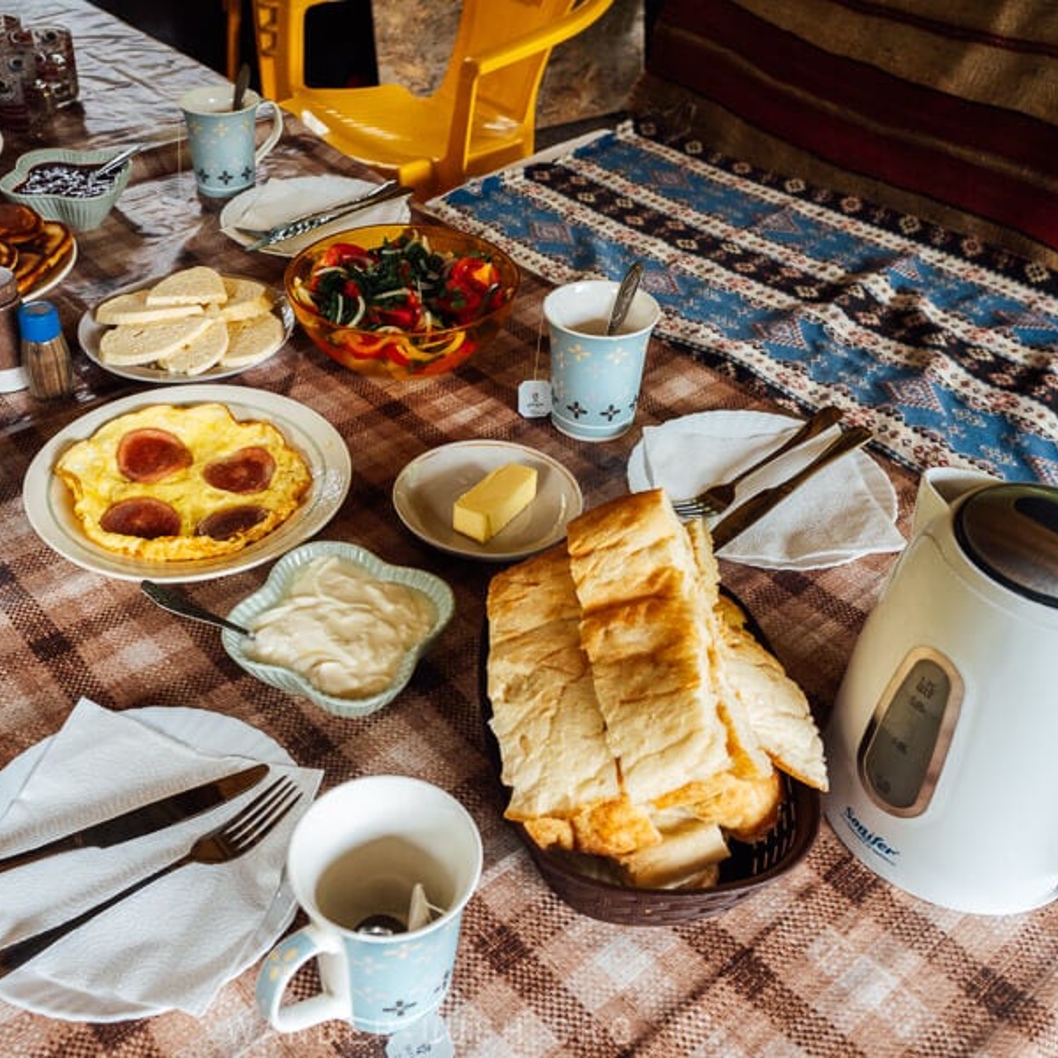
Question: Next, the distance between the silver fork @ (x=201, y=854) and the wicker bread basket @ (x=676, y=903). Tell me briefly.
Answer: ~21.6cm

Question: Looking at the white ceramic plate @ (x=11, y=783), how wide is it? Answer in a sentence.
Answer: It's about 17.3cm across.

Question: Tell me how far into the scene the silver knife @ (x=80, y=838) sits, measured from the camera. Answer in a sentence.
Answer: I'd say 66.2cm.

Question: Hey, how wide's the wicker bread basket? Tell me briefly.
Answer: Best guess: 14.6cm.

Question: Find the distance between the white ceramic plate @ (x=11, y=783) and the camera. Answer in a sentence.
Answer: The white ceramic plate @ (x=11, y=783) sits about 69.5cm away.

